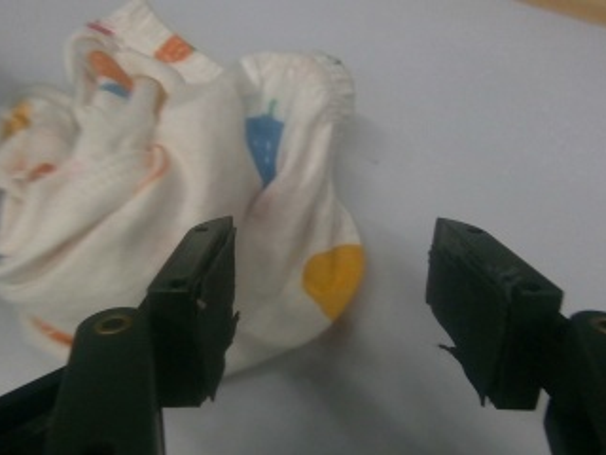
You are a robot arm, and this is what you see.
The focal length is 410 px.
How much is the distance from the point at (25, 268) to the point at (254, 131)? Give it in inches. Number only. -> 2.8
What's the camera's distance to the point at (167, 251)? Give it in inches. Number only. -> 3.8
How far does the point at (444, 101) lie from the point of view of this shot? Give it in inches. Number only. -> 7.2
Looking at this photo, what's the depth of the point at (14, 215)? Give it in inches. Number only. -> 3.6
